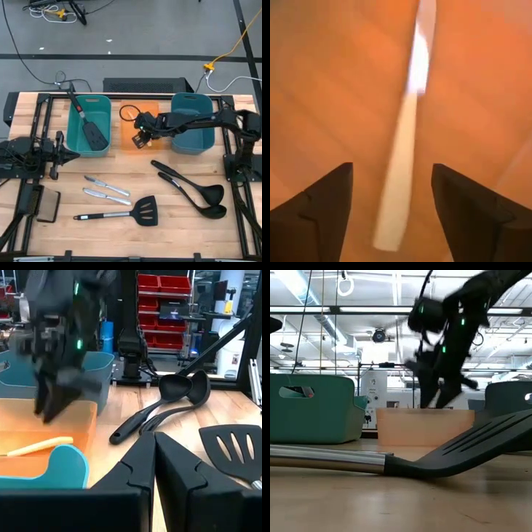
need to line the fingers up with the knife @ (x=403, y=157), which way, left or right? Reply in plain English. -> Right, no doubt.
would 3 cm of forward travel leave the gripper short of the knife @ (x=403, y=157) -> yes
